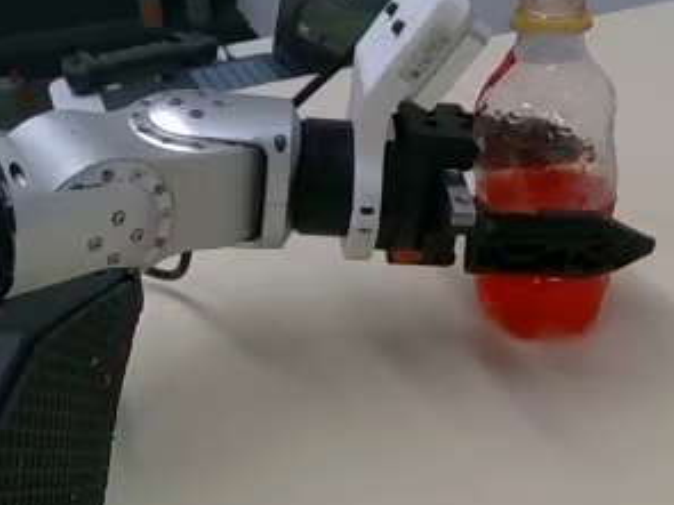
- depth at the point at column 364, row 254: 14.6 inches
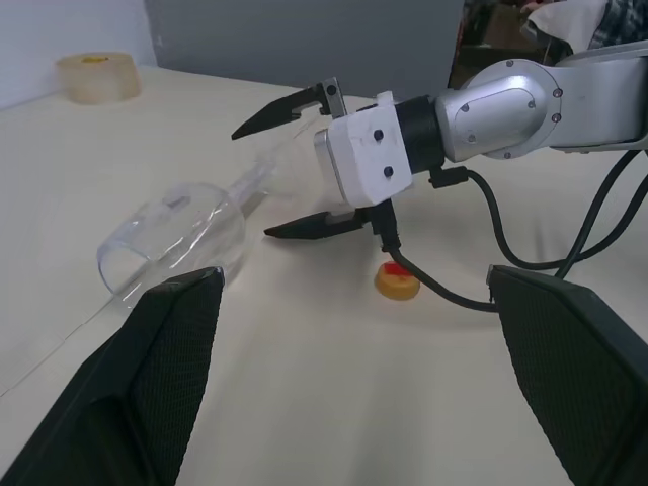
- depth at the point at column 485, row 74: 8.9 inches
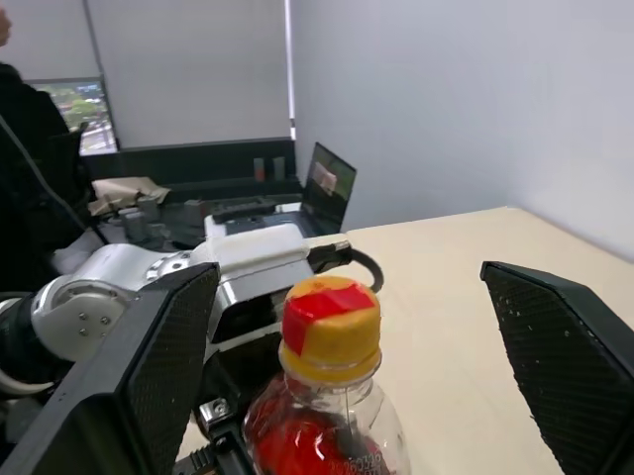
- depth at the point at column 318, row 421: 4.6 inches
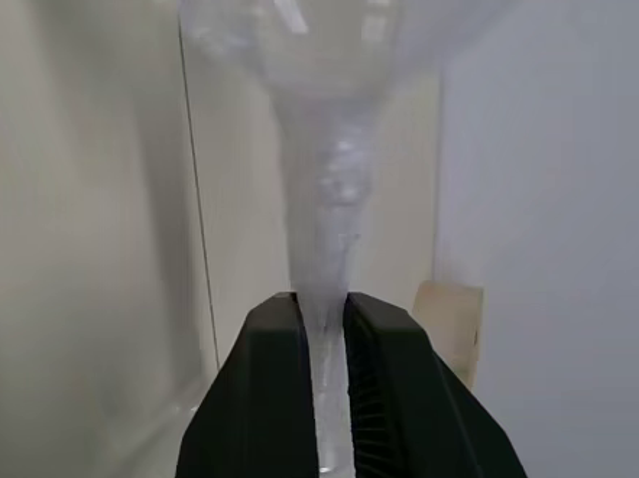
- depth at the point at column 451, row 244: 23.5 inches
